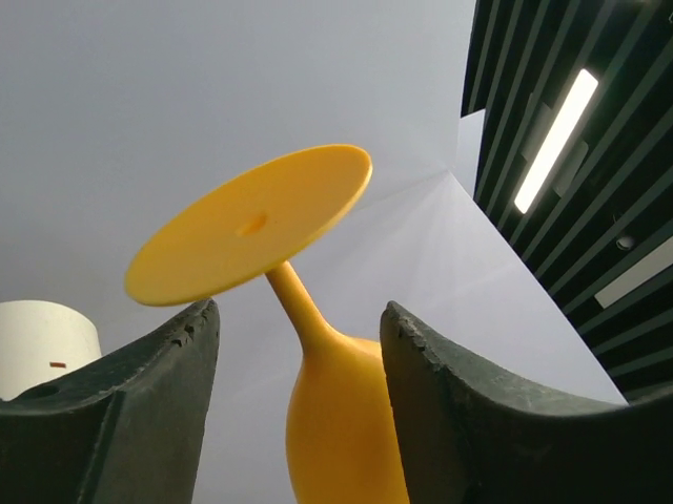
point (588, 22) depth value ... 2.068 meters
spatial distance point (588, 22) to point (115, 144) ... 2.224 meters
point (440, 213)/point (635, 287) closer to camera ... point (440, 213)
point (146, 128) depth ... 0.567 meters
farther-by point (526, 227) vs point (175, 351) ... 2.940 meters
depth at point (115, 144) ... 0.566 meters
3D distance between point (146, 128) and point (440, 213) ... 0.554 meters
